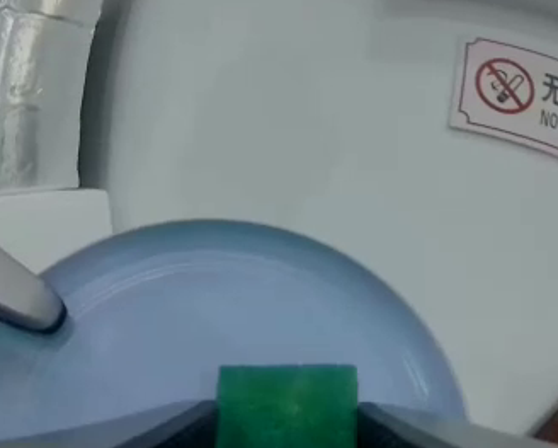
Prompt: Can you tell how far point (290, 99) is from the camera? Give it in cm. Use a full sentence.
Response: Point (290, 99) lies at roughly 32.8 cm from the camera.

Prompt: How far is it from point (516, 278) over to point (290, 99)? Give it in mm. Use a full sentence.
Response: The real-world distance between point (516, 278) and point (290, 99) is approximately 335 mm.

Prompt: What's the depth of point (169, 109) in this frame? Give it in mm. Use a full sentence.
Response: The distance from the camera to point (169, 109) is 433 mm.

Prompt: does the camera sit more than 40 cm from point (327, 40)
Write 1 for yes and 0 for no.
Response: 0

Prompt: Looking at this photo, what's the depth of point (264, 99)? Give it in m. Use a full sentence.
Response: The camera is separated from point (264, 99) by 0.345 m.

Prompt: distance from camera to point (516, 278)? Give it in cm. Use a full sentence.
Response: Point (516, 278) has a depth from the camera of 20.4 cm.

